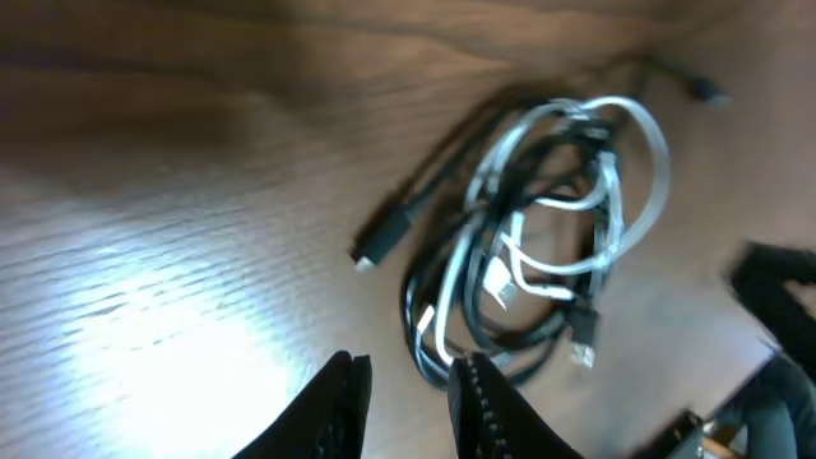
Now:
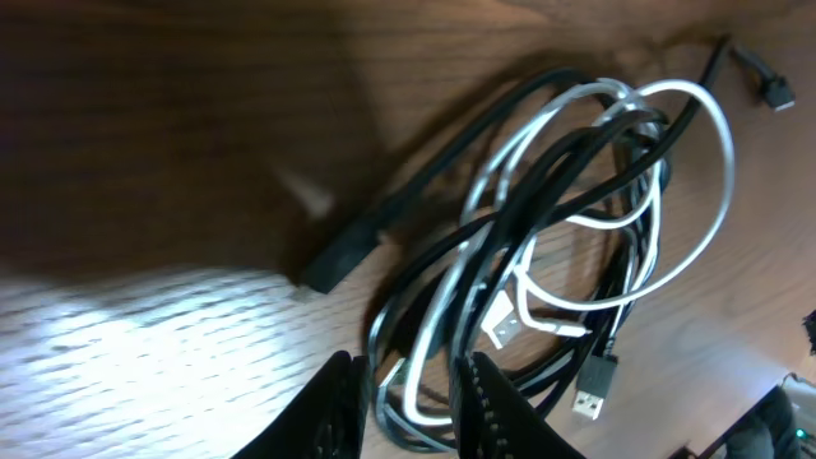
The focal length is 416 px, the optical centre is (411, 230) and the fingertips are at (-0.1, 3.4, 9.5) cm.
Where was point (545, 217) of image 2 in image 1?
[521, 202]
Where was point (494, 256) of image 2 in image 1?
[488, 230]
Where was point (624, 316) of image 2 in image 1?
[603, 277]
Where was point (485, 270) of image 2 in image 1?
[484, 244]
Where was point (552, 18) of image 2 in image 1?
[514, 62]
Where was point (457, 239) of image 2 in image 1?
[462, 222]
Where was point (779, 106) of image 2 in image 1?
[708, 100]
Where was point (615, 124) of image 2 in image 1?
[567, 131]
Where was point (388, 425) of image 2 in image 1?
[424, 364]
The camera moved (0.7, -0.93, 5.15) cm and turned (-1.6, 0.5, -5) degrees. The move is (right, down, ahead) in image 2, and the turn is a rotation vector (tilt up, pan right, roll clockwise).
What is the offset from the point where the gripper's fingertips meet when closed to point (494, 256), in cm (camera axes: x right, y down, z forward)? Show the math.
Match in image 1: (488, 230)
Lens distortion: small
Without the rotation = (488, 230) rotated by (1.6, -0.5, 5) degrees = (484, 225)
Disparity in y = 225 − 256 = -31 px
Pixels from centre = 225 − 230 = -5 px
Depth = (focal length × move down − pixels from centre × move ahead) / disparity = (416 × (-0.93) − (-5) × 5.15) / (-31) = (-386.88 − (-25.75)) / (-31) = -361.13 / (-31) = 11.6 cm
Right of the camera = (x − centre x) × depth / focal length = (494 − 411) × 11.6 / 416 = 2.3 cm
Down from the camera = (y − centre y) × depth / focal length = (256 − 230) × 11.6 / 416 = 0.7 cm
From the fingertips = (right, down, depth) − fingertips = (2.3, 0.7, 11.6) − (-0.1, 3.4, 9.5) = (2.4, -2.7, 2.1) cm
If I closed now, would that point be between the fingertips? no
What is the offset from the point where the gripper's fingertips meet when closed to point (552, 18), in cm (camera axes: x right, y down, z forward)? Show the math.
Match in image 1: (514, 62)
Lens distortion: small
Without the rotation = (514, 62) rotated by (1.6, -0.5, 5) degrees = (526, 58)
Disparity in y = 58 − 18 = 40 px
Pixels from centre = 58 − 230 = -172 px
Depth = (focal length × move down − pixels from centre × move ahead) / disparity = (416 × (-0.93) − (-172) × 5.15) / 40 = (-386.88 − (-885.8)) / 40 = 498.92 / 40 = 12.5 cm
Right of the camera = (x − centre x) × depth / focal length = (552 − 411) × 12.5 / 416 = 4.2 cm
Down from the camera = (y − centre y) × depth / focal length = (18 − 230) × 12.5 / 416 = -6.4 cm
From the fingertips = (right, down, depth) − fingertips = (4.2, -6.4, 12.5) − (-0.1, 3.4, 9.5) = (4.3, -9.8, 3.0) cm
If I closed now, would that point be between the fingertips? no
